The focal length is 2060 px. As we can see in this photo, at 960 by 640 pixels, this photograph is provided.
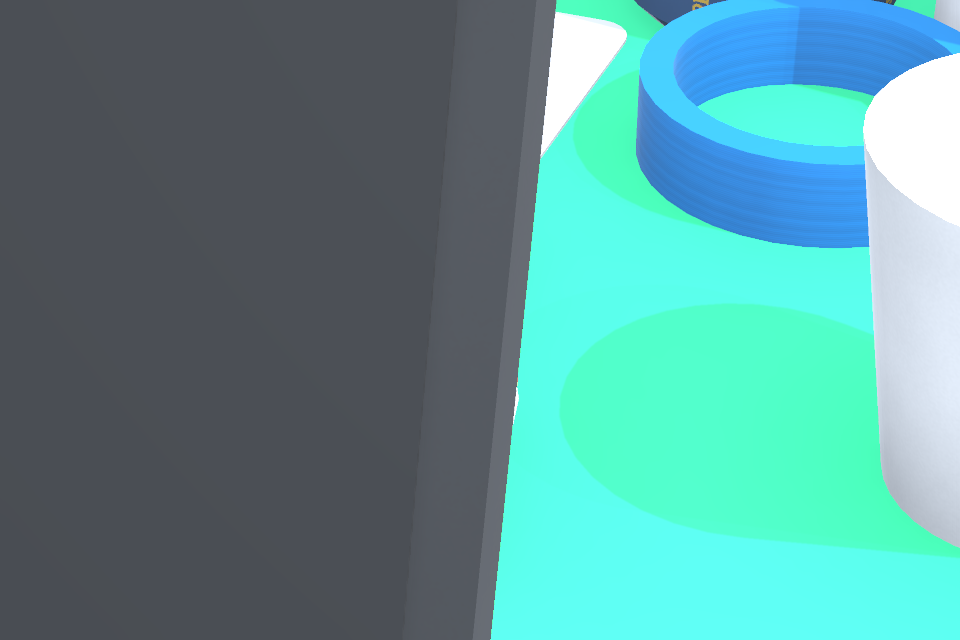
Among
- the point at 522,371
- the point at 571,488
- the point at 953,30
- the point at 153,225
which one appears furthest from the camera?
the point at 953,30

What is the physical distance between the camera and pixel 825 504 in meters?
0.431

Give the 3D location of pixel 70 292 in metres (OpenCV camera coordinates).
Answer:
(-0.051, -0.003, 0.256)

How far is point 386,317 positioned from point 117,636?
0.203ft

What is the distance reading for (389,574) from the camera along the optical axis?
254 millimetres

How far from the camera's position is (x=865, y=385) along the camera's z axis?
0.464m

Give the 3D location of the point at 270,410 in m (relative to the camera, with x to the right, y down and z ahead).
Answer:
(-0.026, 0.011, 0.252)

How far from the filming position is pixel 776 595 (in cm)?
40.8

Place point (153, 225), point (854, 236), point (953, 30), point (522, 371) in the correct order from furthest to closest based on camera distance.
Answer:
1. point (953, 30)
2. point (854, 236)
3. point (522, 371)
4. point (153, 225)

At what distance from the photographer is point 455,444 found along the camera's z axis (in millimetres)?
246

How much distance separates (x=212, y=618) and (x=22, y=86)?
7.1 centimetres

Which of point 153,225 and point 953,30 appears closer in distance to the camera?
point 153,225

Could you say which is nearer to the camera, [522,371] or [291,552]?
[291,552]

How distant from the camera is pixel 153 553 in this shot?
0.264m

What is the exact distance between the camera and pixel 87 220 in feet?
0.828

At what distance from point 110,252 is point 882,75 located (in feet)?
1.177

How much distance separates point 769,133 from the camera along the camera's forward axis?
1.830 ft

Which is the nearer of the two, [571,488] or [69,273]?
[69,273]

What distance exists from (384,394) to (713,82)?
1.120 ft

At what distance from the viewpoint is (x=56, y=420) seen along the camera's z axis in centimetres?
26.3

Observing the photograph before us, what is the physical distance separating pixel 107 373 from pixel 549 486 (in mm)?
190

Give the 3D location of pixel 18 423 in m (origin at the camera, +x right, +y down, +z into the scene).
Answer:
(-0.059, 0.013, 0.265)

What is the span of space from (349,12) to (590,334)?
25.4 centimetres
